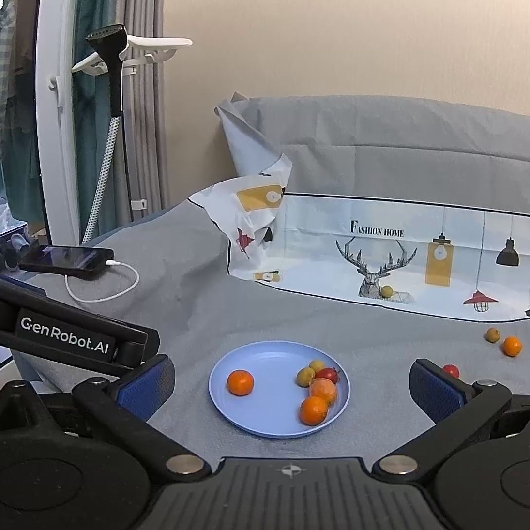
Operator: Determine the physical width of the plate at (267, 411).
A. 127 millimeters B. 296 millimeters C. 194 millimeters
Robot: C. 194 millimeters
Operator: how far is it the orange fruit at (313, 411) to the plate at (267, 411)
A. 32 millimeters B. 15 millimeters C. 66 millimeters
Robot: C. 66 millimeters
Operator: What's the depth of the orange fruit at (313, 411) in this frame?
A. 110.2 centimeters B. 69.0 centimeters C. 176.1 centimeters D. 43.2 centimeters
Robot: D. 43.2 centimeters
